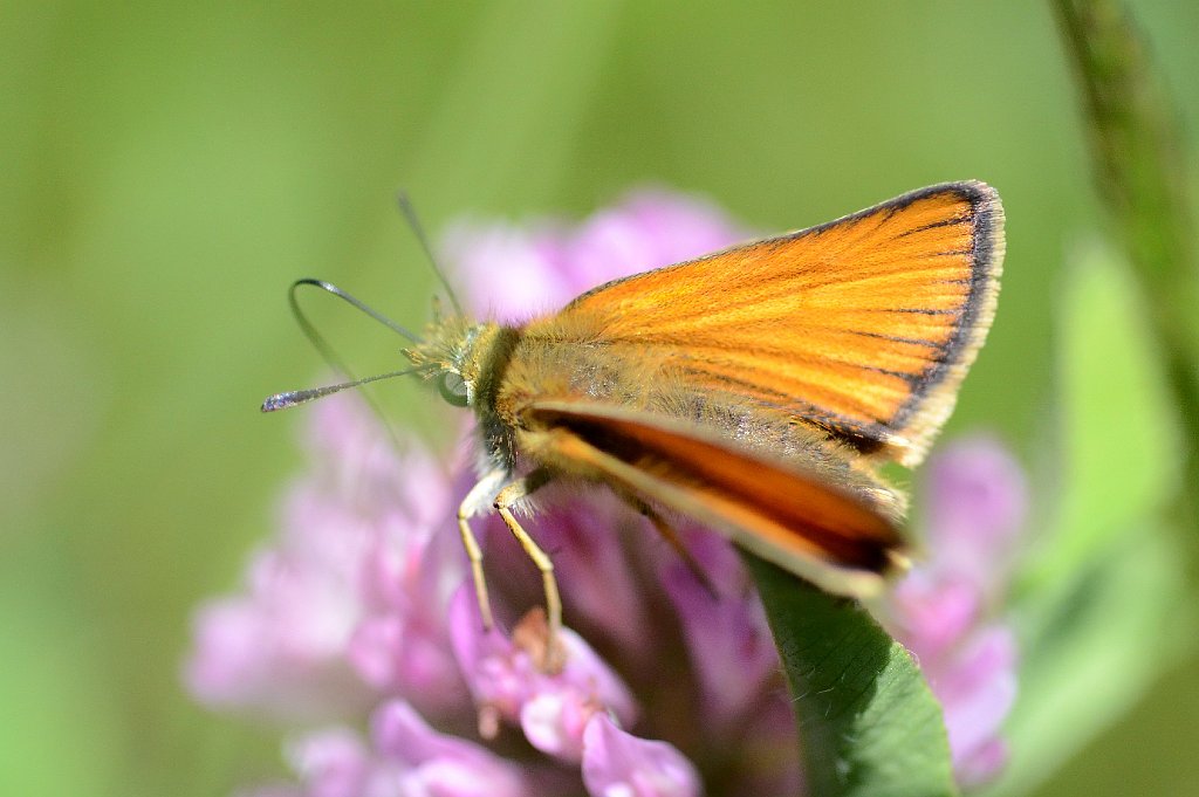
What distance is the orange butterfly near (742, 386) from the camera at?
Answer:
5.8 cm.
